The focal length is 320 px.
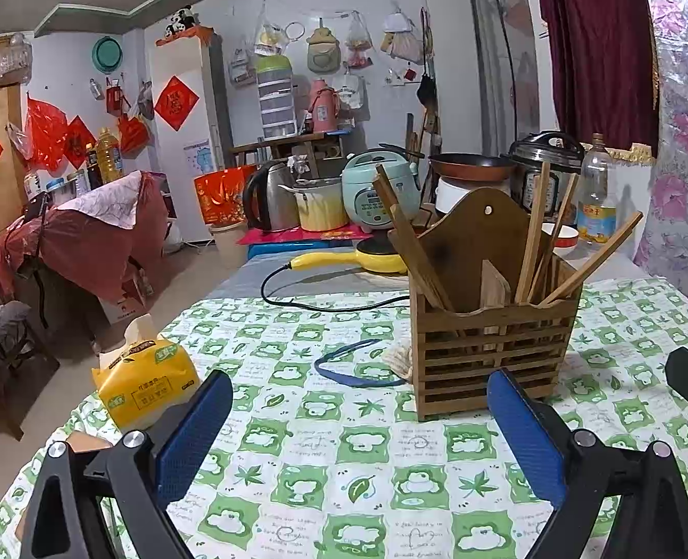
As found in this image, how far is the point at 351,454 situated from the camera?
0.24 meters

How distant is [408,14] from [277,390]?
249.8 centimetres

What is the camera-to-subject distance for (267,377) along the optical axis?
13.77 inches

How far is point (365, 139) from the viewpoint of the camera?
222.8 centimetres

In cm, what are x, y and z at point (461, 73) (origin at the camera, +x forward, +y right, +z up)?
(172.8, 78.4, 142.0)

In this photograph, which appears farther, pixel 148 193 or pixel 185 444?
pixel 148 193

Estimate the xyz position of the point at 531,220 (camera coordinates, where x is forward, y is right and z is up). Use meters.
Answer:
(0.238, 0.162, 0.052)

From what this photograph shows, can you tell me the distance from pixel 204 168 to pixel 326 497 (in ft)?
7.92

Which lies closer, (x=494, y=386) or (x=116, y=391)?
(x=494, y=386)

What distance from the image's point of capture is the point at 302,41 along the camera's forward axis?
1882 mm

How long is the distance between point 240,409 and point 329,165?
6.409 feet

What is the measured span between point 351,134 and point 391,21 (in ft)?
3.15

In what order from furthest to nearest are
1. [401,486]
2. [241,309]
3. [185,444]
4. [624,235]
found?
[241,309] > [401,486] > [624,235] > [185,444]

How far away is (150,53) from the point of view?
167.6 cm

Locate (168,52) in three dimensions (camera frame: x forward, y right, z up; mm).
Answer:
(1673, -1365, 1725)

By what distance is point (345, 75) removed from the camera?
6.429ft

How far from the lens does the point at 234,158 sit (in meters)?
2.30

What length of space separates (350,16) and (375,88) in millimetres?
633

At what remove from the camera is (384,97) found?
6.713 feet

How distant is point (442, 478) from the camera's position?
20.6 cm

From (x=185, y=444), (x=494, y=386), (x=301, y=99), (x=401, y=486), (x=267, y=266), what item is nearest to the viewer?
(x=185, y=444)

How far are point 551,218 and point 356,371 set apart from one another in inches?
28.99

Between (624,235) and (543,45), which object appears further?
(543,45)
